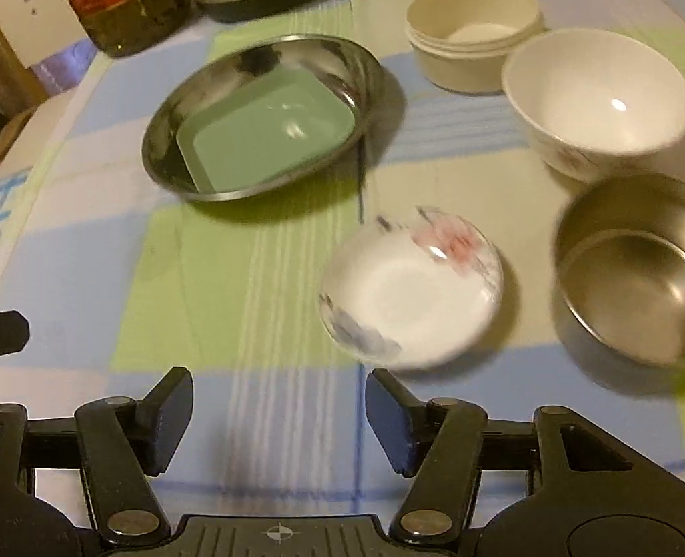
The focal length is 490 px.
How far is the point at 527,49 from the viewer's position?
0.962ft

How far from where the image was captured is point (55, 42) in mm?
1262

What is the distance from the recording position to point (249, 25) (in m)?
0.544

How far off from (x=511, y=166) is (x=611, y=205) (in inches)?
3.52

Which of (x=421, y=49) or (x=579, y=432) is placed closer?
(x=579, y=432)

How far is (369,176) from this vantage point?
352 mm

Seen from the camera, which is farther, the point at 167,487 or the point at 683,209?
the point at 167,487

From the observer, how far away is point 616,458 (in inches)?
2.90

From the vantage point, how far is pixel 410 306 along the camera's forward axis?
28.6 cm

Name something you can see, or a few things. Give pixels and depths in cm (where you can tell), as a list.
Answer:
- green square dish (267,139): 40.4 cm
- steel plate (334,65): 41.4 cm
- white bowl (597,102): 29.1 cm
- cream tub (474,35)
- steel bowl (651,282): 24.9 cm
- small flowered saucer (414,292): 29.0 cm

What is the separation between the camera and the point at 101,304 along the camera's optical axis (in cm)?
35.4

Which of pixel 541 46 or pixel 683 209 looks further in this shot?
pixel 541 46

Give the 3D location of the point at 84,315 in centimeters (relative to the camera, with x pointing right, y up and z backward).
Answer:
(-20.0, -3.1, -35.2)

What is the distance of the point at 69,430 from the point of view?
0.261 feet

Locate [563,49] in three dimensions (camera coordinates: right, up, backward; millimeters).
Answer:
(157, 153, -294)

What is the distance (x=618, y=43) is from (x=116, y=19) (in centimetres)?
58.1

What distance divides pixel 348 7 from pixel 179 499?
20.11 inches

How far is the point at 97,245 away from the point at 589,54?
418mm
